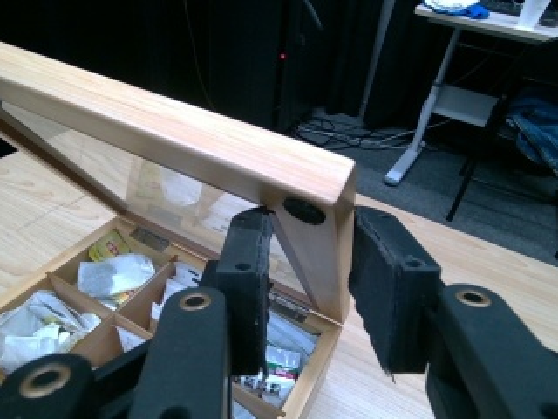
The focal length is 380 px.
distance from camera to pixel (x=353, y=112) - 2368 mm
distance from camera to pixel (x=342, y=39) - 2166 mm
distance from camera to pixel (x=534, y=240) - 1559 mm
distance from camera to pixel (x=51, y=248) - 410 mm
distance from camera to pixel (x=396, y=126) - 2297 mm
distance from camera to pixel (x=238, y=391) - 243 mm
